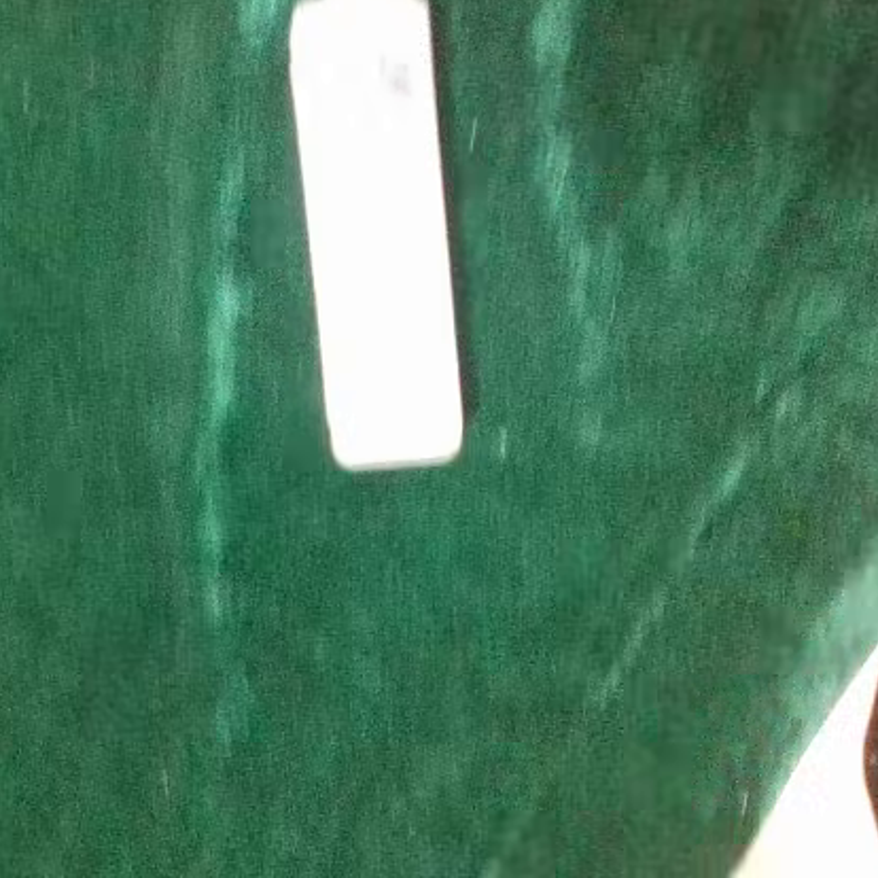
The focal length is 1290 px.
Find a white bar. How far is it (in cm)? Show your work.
Location: (380, 225)
Edge pixels: (303, 198), (444, 187)
Size in the image = sqrt((444 - 303)^2 + (198 - 187)^2) = 141 px
Real size ≈ 3.9 cm
Distance = focal length * real size / size in the image = 1290 * 3.9 / 141 = 35.7 cm
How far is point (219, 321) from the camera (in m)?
0.364
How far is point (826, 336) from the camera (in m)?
0.357
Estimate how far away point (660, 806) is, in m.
0.381
